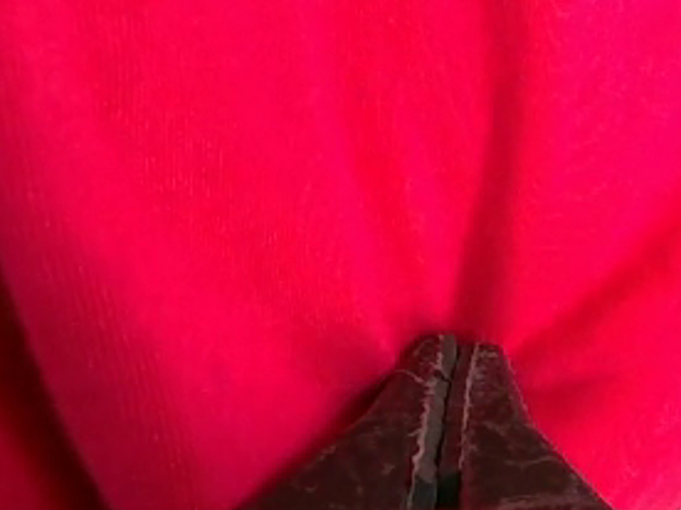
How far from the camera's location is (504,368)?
12.8 cm

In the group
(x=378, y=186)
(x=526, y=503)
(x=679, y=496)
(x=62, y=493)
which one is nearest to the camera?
(x=526, y=503)

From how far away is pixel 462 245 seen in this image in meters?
0.145

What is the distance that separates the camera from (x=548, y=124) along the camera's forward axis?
144mm

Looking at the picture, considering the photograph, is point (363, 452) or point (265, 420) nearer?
point (363, 452)

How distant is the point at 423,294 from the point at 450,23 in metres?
0.038

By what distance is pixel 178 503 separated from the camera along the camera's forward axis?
0.365 feet

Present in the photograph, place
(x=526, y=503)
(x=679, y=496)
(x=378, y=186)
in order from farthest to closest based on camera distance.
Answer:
(x=679, y=496) > (x=378, y=186) > (x=526, y=503)

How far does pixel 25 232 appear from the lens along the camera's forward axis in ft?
0.312

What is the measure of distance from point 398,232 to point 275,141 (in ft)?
0.089

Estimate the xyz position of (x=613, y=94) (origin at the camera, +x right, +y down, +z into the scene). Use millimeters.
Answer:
(45, -27, 155)

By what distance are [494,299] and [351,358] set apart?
0.100 feet

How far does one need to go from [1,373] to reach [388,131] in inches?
2.20

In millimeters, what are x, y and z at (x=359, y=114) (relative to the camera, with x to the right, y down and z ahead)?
(3, -18, 125)

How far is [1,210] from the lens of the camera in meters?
0.094

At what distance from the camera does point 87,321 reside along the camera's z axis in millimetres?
100

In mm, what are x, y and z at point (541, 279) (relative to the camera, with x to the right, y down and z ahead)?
(33, 4, 154)

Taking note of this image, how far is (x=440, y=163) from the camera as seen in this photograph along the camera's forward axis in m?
0.137

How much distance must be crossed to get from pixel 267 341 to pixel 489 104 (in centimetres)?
4.9

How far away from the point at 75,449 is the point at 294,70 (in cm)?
4.8

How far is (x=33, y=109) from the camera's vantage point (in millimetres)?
92

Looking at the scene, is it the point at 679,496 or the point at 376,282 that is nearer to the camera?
the point at 376,282
